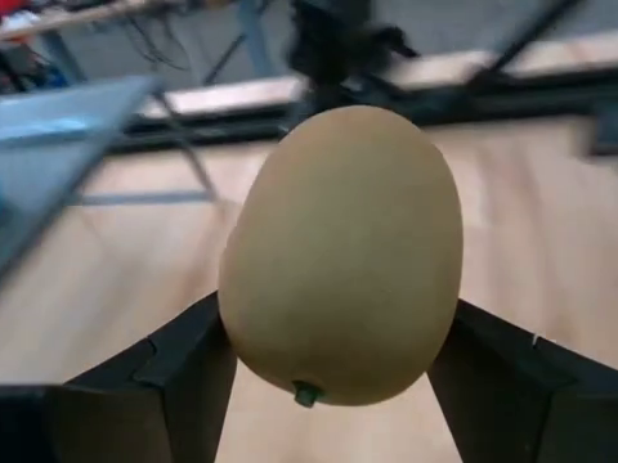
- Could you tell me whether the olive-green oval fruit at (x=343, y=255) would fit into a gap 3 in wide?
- Yes.
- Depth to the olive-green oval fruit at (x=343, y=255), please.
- 2.9 in.
